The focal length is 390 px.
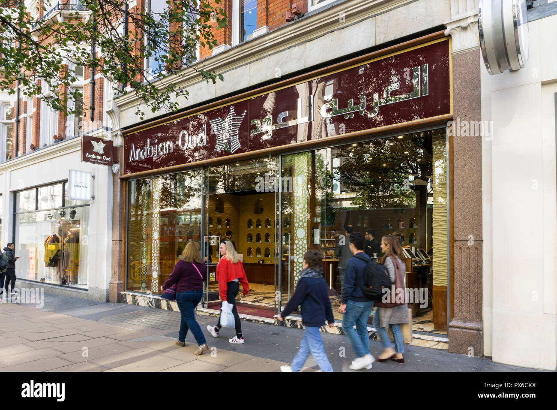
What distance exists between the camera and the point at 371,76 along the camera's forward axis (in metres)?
6.98

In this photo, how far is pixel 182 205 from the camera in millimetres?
10789

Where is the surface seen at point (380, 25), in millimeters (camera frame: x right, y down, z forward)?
(1782, -3133, 6887)

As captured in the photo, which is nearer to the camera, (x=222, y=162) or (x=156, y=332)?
(x=156, y=332)

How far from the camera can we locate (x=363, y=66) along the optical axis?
7113mm

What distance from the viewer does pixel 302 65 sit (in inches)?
312

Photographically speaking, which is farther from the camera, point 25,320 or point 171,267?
point 171,267

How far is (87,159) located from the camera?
37.3ft

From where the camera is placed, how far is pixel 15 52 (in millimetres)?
7809

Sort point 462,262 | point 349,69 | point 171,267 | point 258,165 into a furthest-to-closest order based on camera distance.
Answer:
point 171,267
point 258,165
point 349,69
point 462,262

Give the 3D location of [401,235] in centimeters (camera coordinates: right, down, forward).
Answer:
(293, 72, 935)

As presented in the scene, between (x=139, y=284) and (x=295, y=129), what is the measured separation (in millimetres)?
7045

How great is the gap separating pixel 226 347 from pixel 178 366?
1.17m

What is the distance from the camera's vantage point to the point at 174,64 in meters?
10.4

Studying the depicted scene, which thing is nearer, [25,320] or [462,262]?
[462,262]

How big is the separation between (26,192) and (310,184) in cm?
1460

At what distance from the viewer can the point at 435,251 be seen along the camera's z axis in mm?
6730

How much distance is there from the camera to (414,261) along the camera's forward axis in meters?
8.30

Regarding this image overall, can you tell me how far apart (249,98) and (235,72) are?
79cm

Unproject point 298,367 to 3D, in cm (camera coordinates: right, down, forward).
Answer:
(24, 191, 462)

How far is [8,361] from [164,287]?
2448 mm

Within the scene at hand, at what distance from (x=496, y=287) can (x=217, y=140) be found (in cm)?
657
